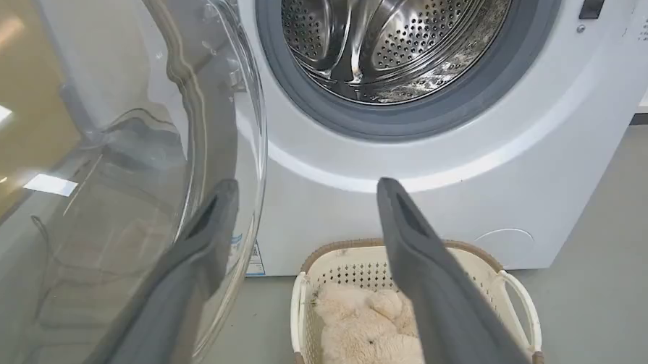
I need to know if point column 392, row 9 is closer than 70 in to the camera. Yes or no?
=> yes
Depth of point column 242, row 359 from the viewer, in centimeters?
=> ~60 cm
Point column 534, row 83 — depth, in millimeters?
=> ~450 mm
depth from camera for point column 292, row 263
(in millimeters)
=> ~652 mm
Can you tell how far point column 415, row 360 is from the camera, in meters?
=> ~0.45 m
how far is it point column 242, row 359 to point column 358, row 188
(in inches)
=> ~14 in
